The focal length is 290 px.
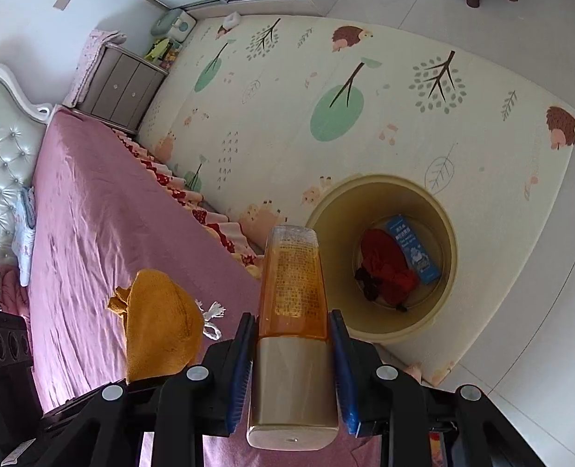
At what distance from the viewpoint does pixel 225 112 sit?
1.079 m

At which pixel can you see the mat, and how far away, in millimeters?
(384, 99), 745 millimeters

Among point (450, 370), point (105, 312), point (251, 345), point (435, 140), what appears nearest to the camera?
point (251, 345)

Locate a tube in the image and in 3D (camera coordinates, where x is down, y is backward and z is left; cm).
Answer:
(294, 289), at (2.4, -11.8, -0.3)

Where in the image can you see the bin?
[384, 257]

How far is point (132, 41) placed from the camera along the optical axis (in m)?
1.363

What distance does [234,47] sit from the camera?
44.68 inches

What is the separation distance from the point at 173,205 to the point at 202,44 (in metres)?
1.176

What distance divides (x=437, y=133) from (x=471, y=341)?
54.6 cm

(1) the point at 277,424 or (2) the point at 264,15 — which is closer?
(1) the point at 277,424

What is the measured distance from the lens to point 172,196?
0.819m

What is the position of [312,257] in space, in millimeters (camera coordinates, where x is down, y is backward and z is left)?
(12, -138, -12)

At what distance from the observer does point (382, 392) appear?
67mm

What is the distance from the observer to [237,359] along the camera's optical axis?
8.4 centimetres

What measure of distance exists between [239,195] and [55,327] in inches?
31.55

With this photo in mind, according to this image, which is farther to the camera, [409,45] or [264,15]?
[264,15]

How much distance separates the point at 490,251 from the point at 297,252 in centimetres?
64.5

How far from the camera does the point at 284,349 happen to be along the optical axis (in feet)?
0.302

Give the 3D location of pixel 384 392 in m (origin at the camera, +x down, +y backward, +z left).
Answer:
(0.044, -0.067, -0.027)

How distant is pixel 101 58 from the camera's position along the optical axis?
1.077 meters
